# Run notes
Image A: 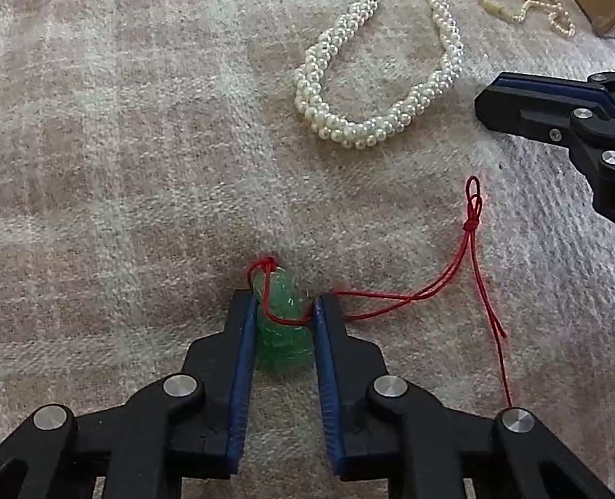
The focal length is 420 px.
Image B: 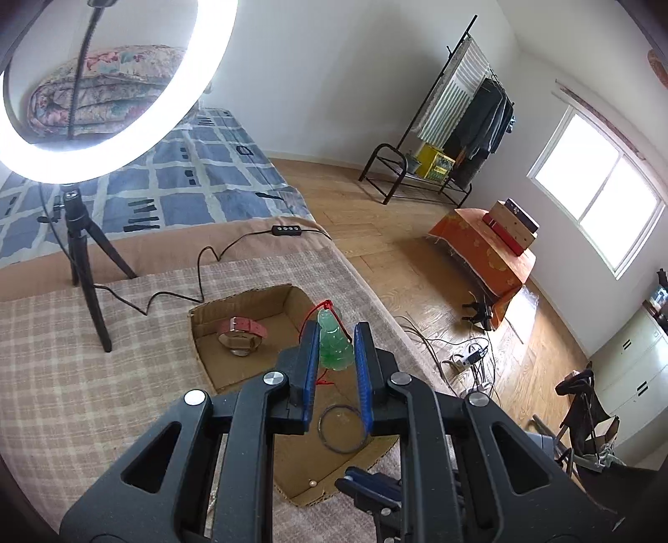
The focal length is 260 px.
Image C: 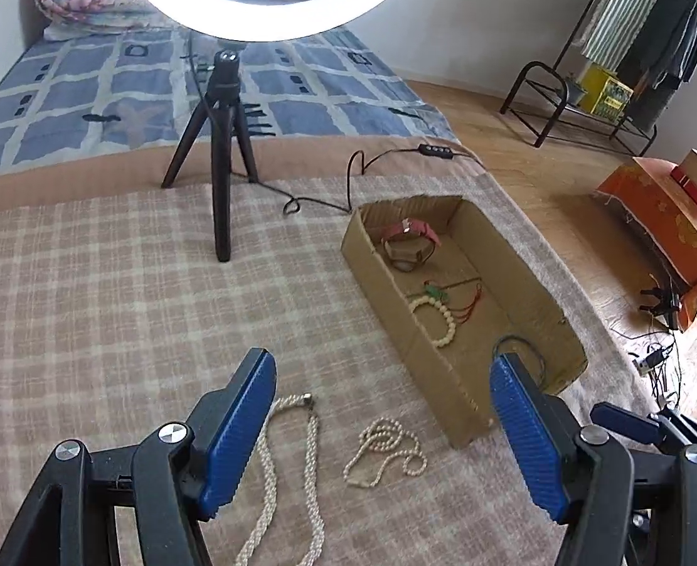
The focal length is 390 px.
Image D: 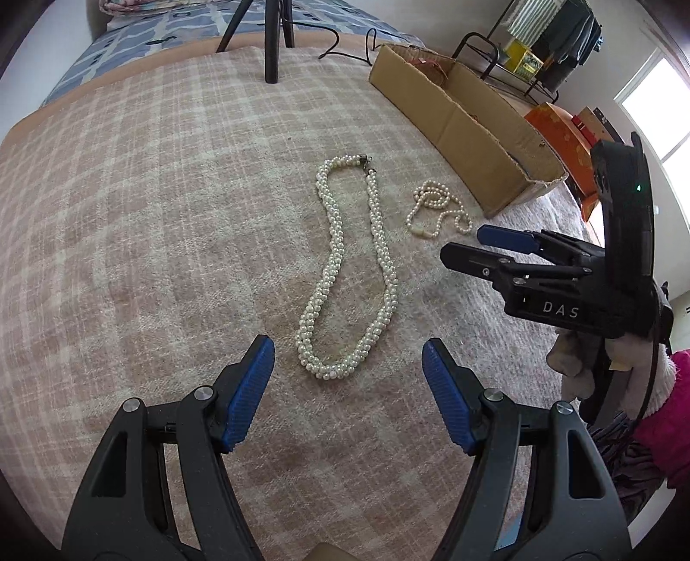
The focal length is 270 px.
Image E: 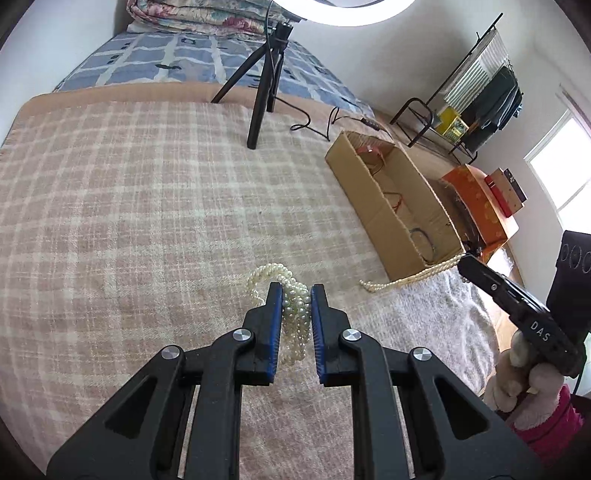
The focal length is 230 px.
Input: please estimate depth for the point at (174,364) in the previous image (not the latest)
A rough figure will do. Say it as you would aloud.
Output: twelve centimetres
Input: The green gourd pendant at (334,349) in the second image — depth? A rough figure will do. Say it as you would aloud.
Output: eleven centimetres
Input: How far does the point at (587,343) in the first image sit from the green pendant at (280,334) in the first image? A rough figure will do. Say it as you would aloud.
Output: twelve centimetres
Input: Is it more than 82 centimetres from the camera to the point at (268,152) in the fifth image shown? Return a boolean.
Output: false
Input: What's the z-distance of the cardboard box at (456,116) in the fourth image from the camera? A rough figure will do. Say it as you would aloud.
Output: twenty-one centimetres
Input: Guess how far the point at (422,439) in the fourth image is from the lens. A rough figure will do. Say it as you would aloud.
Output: fourteen centimetres
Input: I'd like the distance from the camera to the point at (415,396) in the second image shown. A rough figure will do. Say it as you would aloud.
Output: seven centimetres
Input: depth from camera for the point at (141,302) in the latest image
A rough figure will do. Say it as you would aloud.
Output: seventeen centimetres
